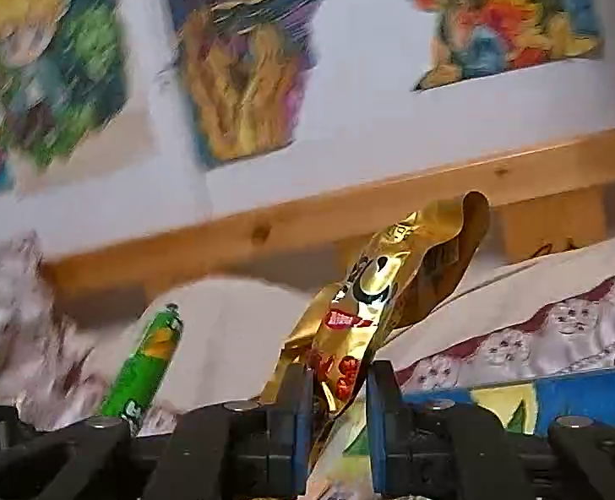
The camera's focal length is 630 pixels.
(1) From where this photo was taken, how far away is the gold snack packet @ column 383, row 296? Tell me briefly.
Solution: Roughly 5.7 inches.
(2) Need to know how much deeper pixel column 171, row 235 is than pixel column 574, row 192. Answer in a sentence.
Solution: It's 5.1 inches deeper.
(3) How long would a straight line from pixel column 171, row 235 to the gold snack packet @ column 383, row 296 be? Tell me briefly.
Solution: About 26.0 inches, straight-line.
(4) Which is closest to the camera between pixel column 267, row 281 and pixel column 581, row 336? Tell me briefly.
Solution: Pixel column 581, row 336, by the look of it.
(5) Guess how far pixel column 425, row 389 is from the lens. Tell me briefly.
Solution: About 22.0 inches.
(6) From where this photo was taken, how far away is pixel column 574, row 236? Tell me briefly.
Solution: Depth: 25.9 inches.
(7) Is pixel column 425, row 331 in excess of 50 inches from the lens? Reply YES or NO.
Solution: NO
